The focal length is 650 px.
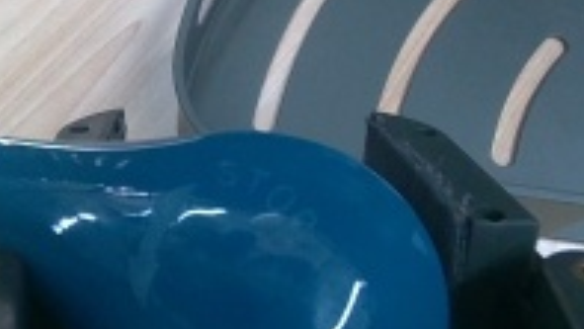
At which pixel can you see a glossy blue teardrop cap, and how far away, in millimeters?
(226, 291), 72 millimeters

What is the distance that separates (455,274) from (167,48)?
0.557 ft

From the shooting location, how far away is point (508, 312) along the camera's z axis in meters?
0.085

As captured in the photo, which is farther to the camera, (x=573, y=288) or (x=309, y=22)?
(x=309, y=22)

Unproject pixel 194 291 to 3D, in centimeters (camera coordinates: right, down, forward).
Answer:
(-1.1, 1.4, 7.3)

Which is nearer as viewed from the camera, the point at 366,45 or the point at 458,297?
the point at 458,297

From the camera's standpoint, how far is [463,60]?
0.244 metres

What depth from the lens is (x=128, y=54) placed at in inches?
8.97

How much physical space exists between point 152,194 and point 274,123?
0.493 ft

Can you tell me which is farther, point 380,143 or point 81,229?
point 380,143

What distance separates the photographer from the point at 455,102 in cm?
23.8

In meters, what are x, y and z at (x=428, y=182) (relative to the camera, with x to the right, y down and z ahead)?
(0.018, 0.002, 0.093)

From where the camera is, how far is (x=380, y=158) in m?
0.113

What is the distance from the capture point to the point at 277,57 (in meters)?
0.235

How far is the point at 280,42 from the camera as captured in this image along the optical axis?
0.237 metres

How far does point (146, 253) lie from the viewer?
74 mm

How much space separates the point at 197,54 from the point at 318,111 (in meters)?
0.047

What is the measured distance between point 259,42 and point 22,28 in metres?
0.088
